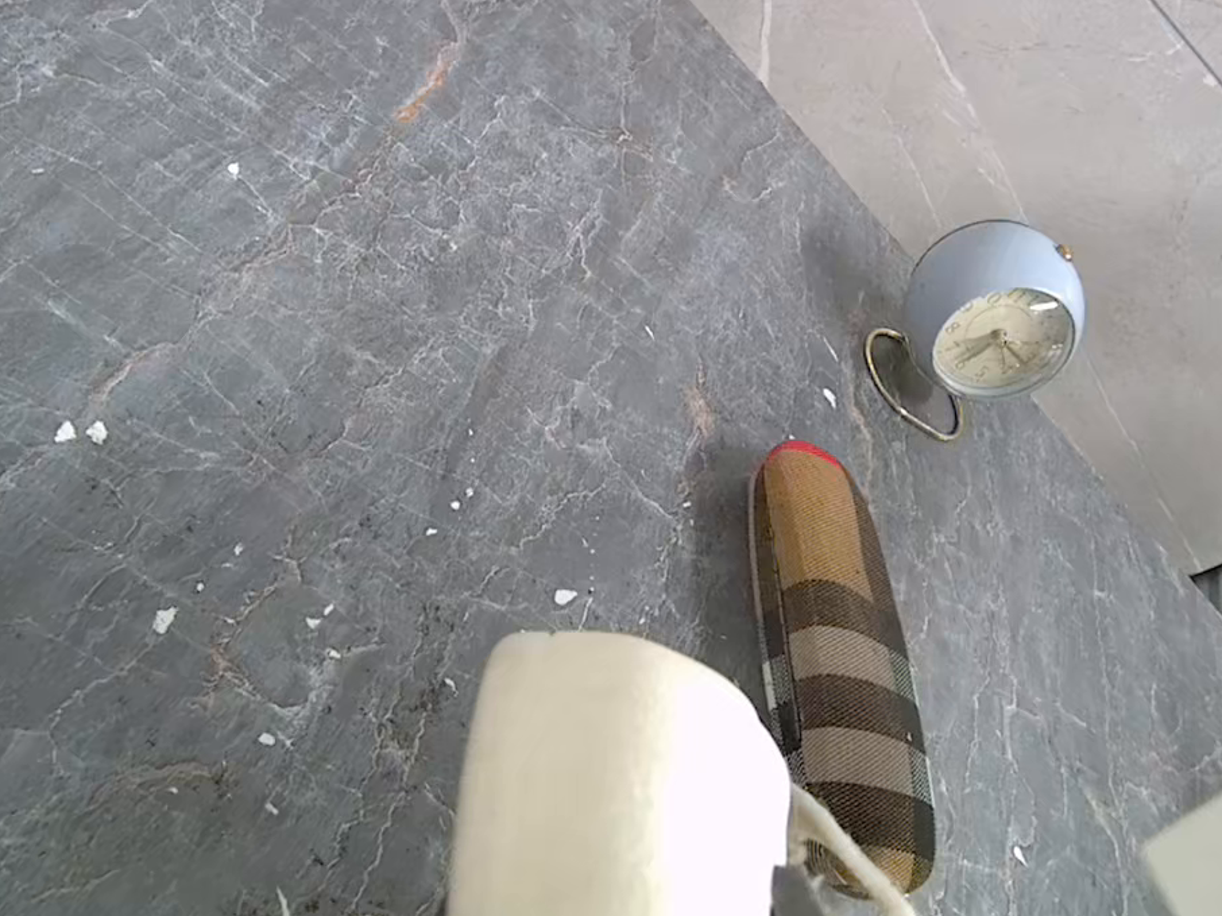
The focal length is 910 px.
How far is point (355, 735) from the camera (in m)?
0.243
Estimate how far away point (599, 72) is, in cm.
47.9
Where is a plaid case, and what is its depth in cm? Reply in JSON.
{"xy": [842, 704], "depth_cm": 30.3}
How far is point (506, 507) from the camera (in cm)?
30.6
